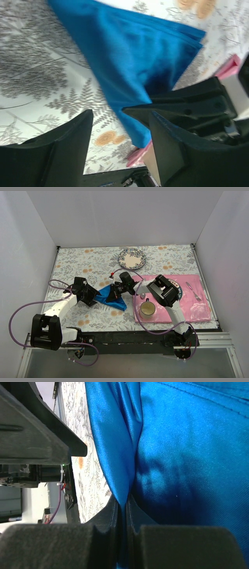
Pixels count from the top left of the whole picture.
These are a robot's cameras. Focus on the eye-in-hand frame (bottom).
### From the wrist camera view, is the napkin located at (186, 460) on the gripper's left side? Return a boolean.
false

